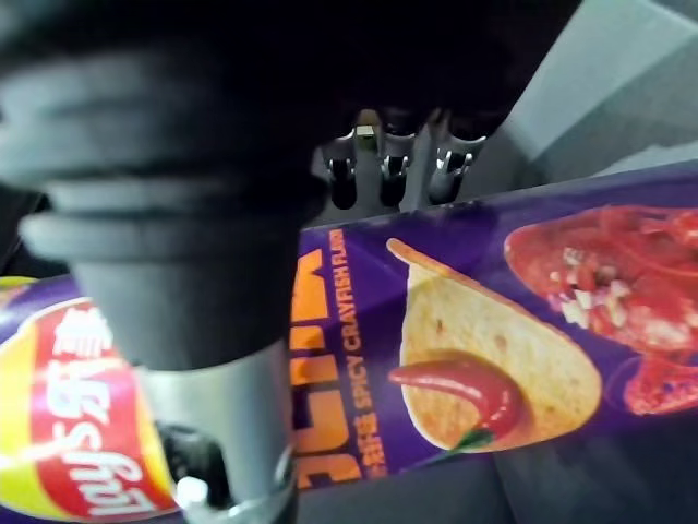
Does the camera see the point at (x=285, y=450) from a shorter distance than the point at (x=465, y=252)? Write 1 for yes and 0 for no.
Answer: 1
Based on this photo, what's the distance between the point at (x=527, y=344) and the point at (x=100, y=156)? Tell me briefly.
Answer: It comes to 96 mm.
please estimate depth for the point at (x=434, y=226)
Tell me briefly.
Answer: Looks like 96 mm.
